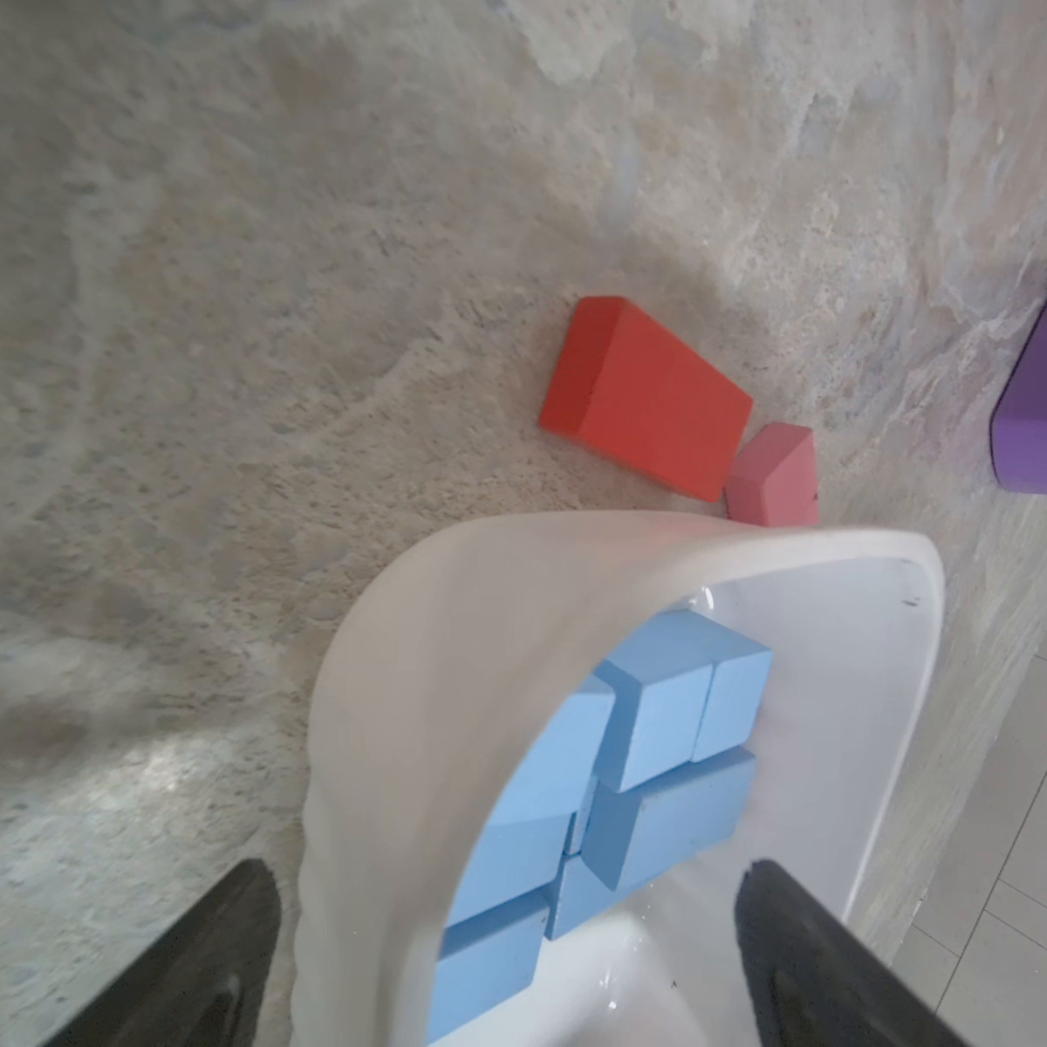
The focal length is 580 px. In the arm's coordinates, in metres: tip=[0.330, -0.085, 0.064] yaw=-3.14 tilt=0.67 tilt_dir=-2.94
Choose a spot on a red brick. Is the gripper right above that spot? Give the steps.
Red brick: pixel (645, 407)
Going straight down, the gripper lands at: (376, 728)
Offset right in the image ≈ 0.063 m
Offset up in the image ≈ 0.064 m
Image right, in the arm's axes = (cos(yaw), sin(yaw)) = (cos(-3.14), sin(-3.14)) = (-1.000, -0.002)
Image up, in the arm's axes = (-sin(yaw), cos(yaw)) = (0.002, -1.000)
Move = offset right × image right + offset up × image up = 0.063 × (-1.000, -0.002) + 0.064 × (0.002, -1.000) = (-0.063, -0.064) m
Goal = tip + move = (0.330, -0.085) + (-0.063, -0.064) = (0.267, -0.149) m
Length of the move = √((-0.063)² + (-0.064)²) = 0.090 m
Lined up (within 0.02 m)? 0.090 ≥ 0.02, so no
